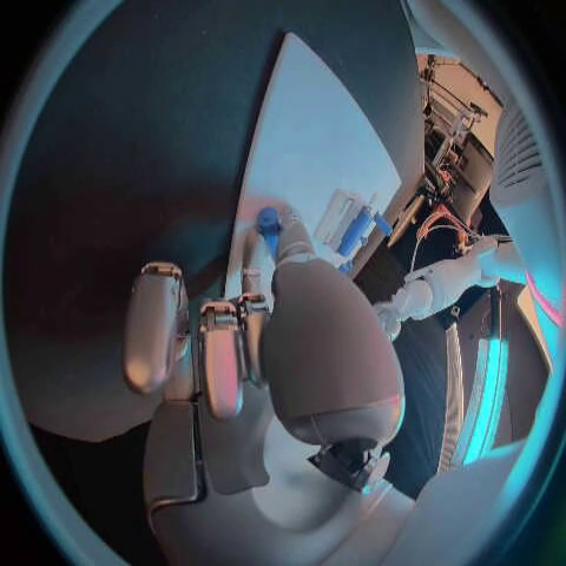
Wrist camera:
The small blue peg near (268, 222) — depth? [centimeters] Roughly is fine.
about 11 centimeters
Measured from the camera, is the point at (409, 179) farther than the point at (203, 254)? True or false?
true
So how far away from us is the point at (359, 124) in this picture? [centimeters] Roughly is fine.
about 10 centimeters
Is it more than 6 centimeters from the camera to the point at (284, 149)? True or false?
true
Check whether the distance from the camera to the point at (393, 131) is below 28 centimeters. True or false?
true
